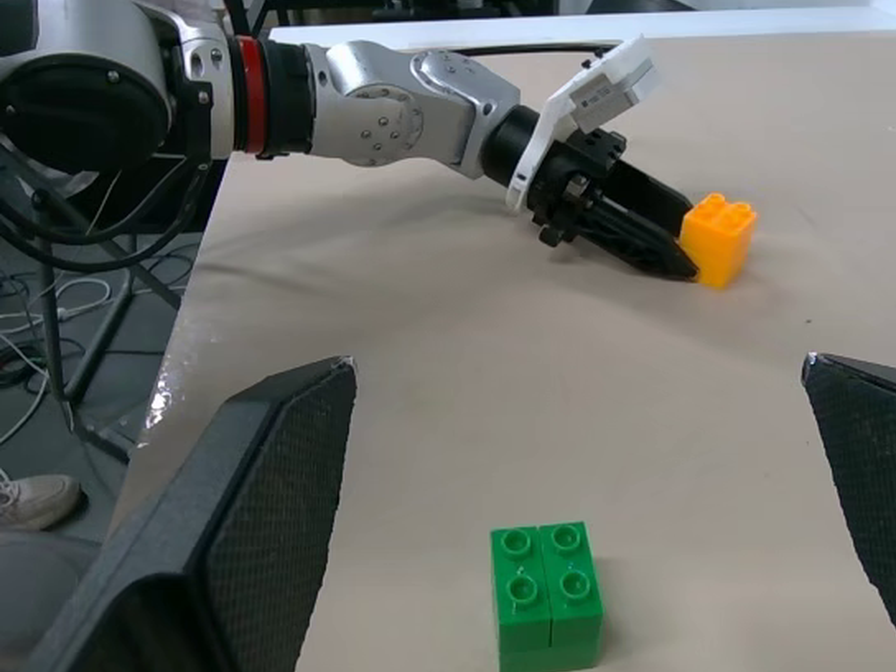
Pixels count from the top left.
**Tell me if the yellow cube @ [720, 241] would slide into a 3 inches opening without touching the sides.**
Yep

